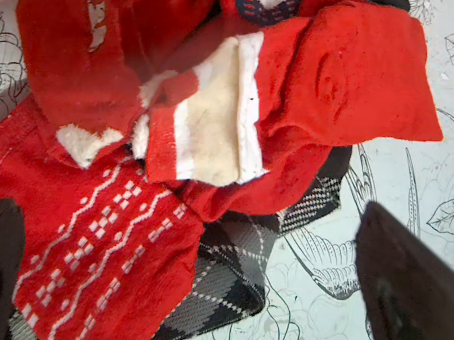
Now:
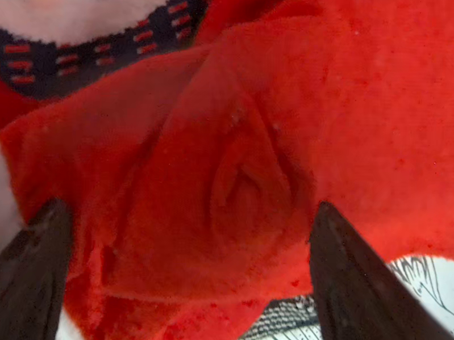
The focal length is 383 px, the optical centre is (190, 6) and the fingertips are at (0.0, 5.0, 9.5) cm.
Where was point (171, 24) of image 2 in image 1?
[288, 9]
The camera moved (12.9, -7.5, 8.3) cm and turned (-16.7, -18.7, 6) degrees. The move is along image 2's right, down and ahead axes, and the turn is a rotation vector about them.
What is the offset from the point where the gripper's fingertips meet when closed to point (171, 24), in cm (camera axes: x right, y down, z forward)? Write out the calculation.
In image 1: (288, 9)
Lens distortion: small
Without the rotation = (288, 9) rotated by (16.7, 18.7, -6) degrees = (442, -136)
Shift in x = 442 - 171 = 271 px
Pixels from centre = 442 - 190 = 252 px
Depth = (focal length × move right - pixels from centre × move ahead) / shift = (383 × 12.9 - 252 × 8.3) / 271 = (4940.7 - 2091.6) / 271 = 2849.1 / 271 = 10.5 cm
Right of the camera = (x - centre x) × depth / focal length = (171 - 190) × 10.5 / 383 = -0.5 cm
Down from the camera = (y - centre y) × depth / focal length = (24 - 6) × 10.5 / 383 = 0.5 cm
From the fingertips = (right, down, depth) - fingertips = (-0.5, 0.5, 10.5) - (0.0, 5.0, 9.5) = (-0.5, -4.5, 1.0) cm
Would the fingertips close on that exact spot? no
